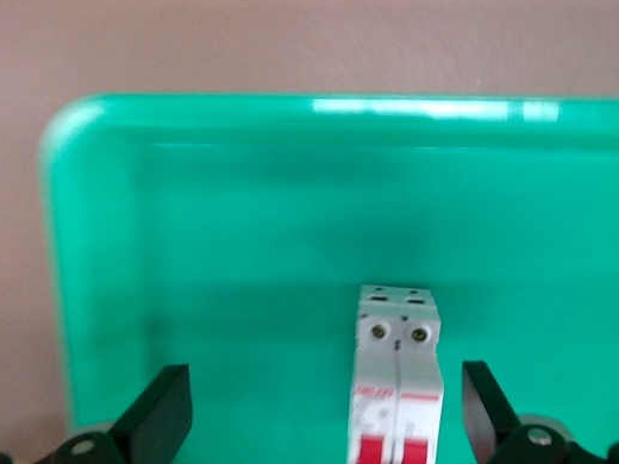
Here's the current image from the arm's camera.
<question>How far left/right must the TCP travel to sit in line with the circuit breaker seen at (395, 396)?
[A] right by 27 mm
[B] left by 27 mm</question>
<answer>[A] right by 27 mm</answer>
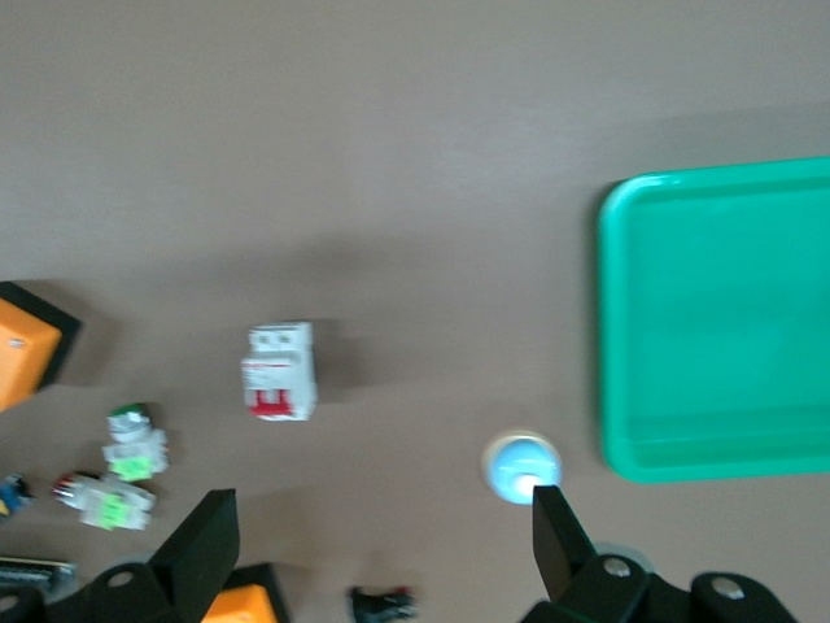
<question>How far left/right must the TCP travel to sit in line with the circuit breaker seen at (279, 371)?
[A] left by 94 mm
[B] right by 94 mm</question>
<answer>[A] left by 94 mm</answer>
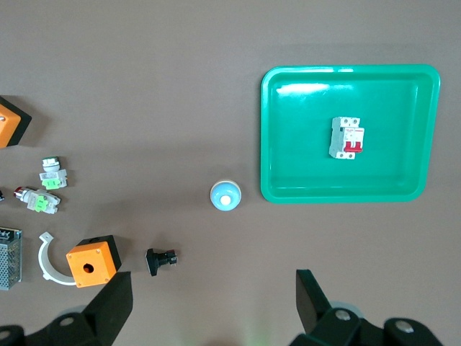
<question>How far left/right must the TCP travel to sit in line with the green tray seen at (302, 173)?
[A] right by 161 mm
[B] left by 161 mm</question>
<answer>[A] right by 161 mm</answer>
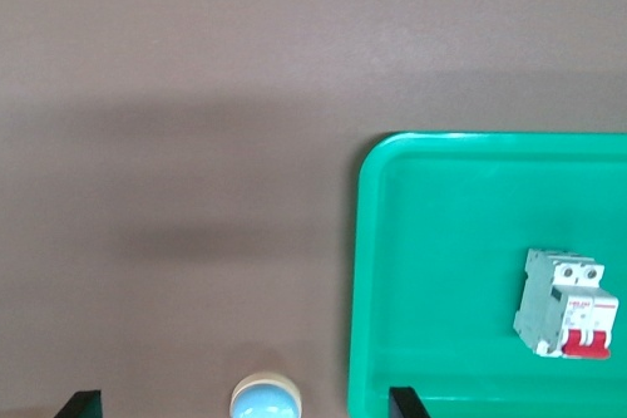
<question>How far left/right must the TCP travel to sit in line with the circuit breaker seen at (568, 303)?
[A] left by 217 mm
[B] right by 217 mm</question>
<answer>[B] right by 217 mm</answer>
